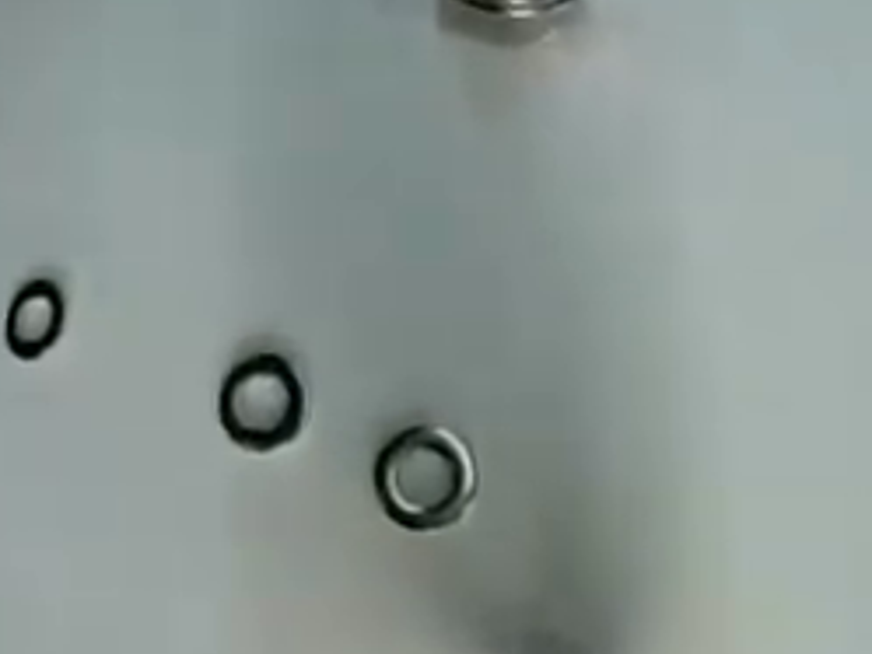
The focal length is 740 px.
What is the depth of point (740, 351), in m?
0.139
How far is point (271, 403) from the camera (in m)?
0.136
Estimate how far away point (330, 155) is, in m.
0.148
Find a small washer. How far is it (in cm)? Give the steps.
Pixel: (421, 452)
Edges: (425, 428), (425, 529)
Span in pixels = 529 - 428 = 101 px
True span ≈ 1.8 cm
Depth = focal length × true span / span in pixels = 740 × 1.8 / 101 = 13.2 cm
